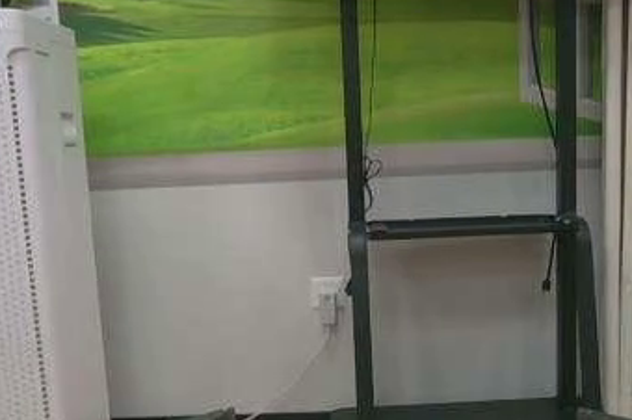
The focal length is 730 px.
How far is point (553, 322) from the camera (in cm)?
197.7
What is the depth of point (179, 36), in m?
1.86
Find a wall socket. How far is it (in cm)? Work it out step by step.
Location: (326, 287)
Edge pixels: (329, 277), (329, 328)
Size in the image = 328 - 277 = 51 px
Physical size ≈ 13.4 cm
Distance = focal length · physical size / size in the image = 730 · 13.4 / 51 = 191.8 cm
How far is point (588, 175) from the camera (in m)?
1.91
